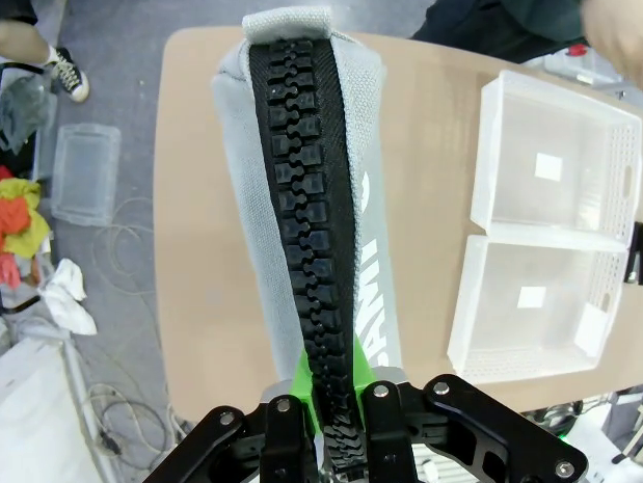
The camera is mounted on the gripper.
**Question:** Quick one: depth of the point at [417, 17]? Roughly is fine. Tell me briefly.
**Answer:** The point at [417, 17] sits 49 in from the camera.

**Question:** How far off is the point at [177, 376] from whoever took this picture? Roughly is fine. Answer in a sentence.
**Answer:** Looking through the camera, the point at [177, 376] is about 21 in away.

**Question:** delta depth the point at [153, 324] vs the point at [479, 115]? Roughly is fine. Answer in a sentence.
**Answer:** With the point at [479, 115] set to zero depth, the point at [153, 324] sits at 37 in.

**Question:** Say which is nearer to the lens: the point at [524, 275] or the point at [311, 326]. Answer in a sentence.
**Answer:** Depth-wise, of the point at [524, 275] and the point at [311, 326], the nearer is the point at [311, 326].

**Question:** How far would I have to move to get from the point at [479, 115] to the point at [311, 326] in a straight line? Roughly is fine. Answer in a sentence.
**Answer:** The distance from the point at [479, 115] to the point at [311, 326] is 19 in.

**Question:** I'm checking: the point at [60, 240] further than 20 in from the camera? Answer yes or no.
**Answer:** Yes.

